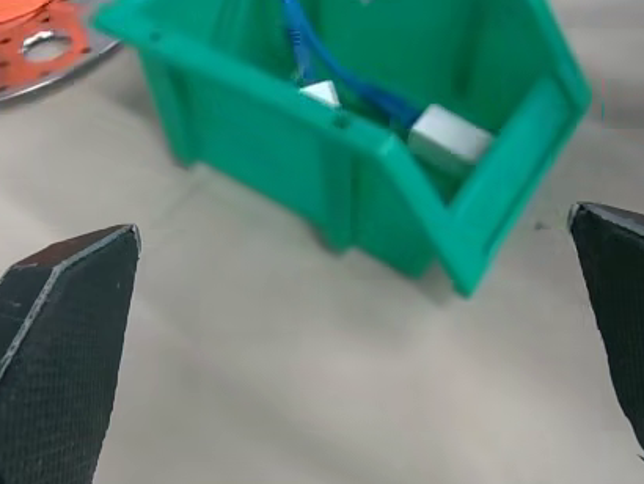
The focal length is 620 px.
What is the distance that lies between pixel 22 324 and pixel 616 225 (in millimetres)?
77

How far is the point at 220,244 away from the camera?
0.265 meters

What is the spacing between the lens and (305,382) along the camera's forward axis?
22.5 centimetres

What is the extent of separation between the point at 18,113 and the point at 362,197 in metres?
0.212

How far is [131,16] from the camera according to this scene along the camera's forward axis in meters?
0.244

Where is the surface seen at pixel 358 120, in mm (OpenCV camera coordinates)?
(12, -41, 206)

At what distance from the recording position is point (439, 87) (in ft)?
0.957

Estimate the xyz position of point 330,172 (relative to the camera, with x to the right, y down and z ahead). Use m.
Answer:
(0.003, -0.026, 0.232)

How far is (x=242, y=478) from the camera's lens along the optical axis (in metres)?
0.204

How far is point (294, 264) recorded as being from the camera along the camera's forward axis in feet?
0.844

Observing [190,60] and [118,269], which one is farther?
[190,60]

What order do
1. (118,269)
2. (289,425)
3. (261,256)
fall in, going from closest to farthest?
(118,269) < (289,425) < (261,256)

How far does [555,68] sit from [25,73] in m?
0.273

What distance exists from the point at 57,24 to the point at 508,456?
331 mm

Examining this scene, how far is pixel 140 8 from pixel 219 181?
3.27 inches

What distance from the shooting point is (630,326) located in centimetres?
8.6

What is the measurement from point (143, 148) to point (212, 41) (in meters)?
0.065

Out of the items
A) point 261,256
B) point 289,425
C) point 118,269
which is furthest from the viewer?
point 261,256

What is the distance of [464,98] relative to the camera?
0.288 meters

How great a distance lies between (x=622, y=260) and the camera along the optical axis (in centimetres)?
8.6

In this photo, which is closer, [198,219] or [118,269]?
[118,269]

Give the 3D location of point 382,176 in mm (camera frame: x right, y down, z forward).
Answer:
(20, -22, 205)

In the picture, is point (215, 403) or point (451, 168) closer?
point (215, 403)
